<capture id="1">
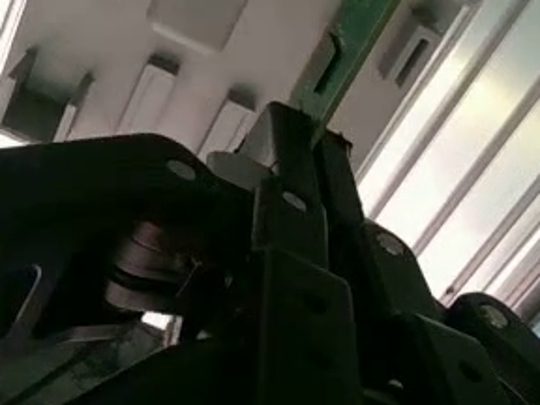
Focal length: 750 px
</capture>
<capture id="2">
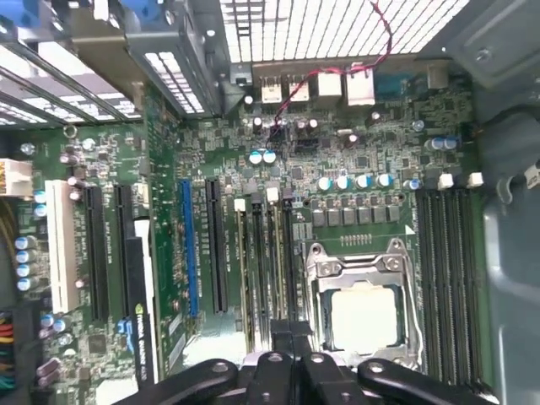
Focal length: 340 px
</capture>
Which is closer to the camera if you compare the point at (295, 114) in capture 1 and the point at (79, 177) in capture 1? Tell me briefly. Closer: the point at (79, 177) in capture 1
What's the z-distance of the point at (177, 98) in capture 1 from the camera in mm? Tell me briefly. 415 mm from the camera.
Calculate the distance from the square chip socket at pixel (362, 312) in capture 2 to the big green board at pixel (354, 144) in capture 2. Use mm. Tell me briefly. roughly 115 mm
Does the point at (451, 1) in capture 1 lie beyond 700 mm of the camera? No
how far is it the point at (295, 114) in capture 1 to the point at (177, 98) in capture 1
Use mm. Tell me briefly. Around 259 mm, point to point.
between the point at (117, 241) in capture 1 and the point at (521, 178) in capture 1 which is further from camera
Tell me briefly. The point at (521, 178) in capture 1 is more distant.
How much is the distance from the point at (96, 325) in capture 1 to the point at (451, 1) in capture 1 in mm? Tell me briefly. Around 330 mm, point to point.
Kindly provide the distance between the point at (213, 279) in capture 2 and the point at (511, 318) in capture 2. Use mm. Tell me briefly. Roughly 197 mm in a straight line.
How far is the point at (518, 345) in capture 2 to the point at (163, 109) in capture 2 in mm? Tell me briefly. About 262 mm.
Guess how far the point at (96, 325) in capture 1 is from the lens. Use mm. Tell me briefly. 109 mm.
